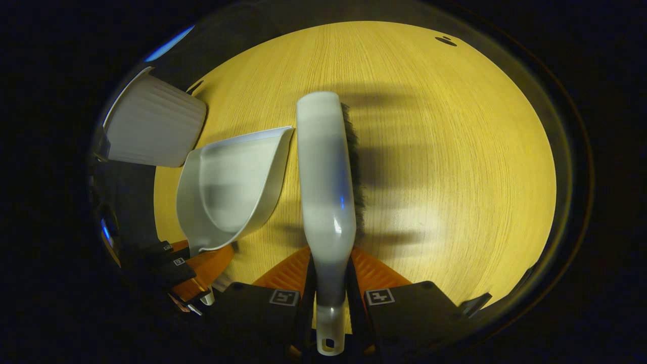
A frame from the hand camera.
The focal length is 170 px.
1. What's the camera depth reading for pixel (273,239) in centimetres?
about 17.0 centimeters
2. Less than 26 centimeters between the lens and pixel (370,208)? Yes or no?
yes
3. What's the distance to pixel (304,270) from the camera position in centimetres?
about 9.7 centimeters
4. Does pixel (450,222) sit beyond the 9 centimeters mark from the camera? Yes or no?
yes
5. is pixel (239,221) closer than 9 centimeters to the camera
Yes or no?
no
